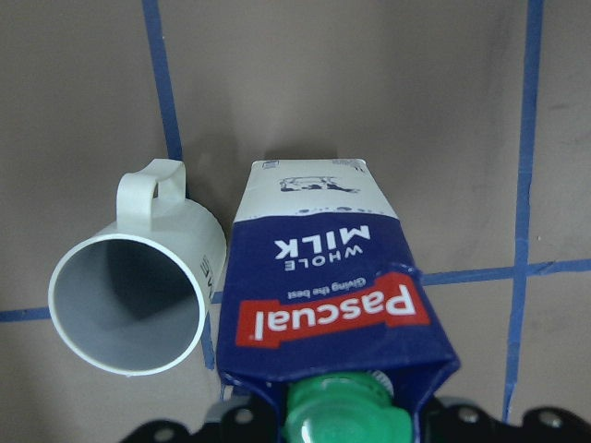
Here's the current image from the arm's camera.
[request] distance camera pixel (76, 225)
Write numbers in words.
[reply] twelve inches
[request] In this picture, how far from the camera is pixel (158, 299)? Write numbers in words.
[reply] twelve inches
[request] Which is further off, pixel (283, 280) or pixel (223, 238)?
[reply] pixel (223, 238)
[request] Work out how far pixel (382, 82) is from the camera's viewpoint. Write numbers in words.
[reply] eleven inches
